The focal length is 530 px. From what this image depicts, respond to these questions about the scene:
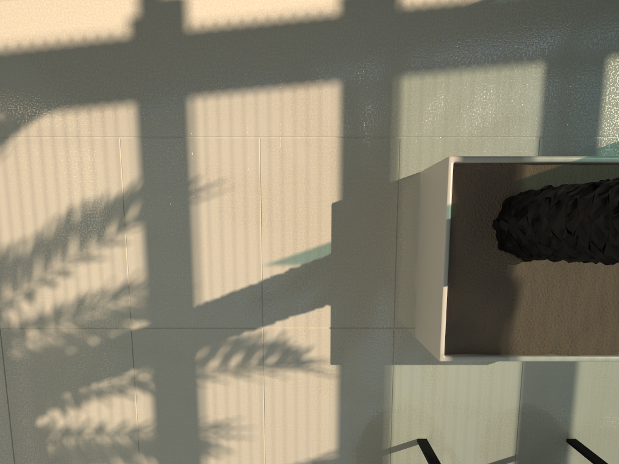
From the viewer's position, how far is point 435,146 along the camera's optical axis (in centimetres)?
327

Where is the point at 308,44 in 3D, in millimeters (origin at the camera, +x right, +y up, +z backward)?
(-4, 1046, -3271)

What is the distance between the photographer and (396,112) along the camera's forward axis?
3271 millimetres

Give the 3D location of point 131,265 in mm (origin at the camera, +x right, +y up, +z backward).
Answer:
(-1089, -205, -3268)

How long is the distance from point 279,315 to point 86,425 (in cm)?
144

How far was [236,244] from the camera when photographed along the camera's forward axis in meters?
3.27

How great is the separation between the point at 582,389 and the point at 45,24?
388 centimetres

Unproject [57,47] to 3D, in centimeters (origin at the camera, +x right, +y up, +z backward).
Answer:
(-144, 103, -327)

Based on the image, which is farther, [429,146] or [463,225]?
[429,146]

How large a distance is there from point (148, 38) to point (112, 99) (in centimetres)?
40

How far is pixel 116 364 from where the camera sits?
327cm

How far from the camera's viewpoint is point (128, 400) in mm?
3267

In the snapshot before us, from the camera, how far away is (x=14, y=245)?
3.27m

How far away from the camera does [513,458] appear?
10.7 ft

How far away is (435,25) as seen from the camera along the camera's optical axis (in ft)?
10.7

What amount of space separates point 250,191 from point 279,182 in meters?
0.18

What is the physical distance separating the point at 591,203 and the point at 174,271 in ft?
7.55

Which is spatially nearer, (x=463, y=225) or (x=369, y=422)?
(x=463, y=225)

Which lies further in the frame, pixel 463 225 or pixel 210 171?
pixel 210 171

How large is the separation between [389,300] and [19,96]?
248cm

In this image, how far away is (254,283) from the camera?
3268mm
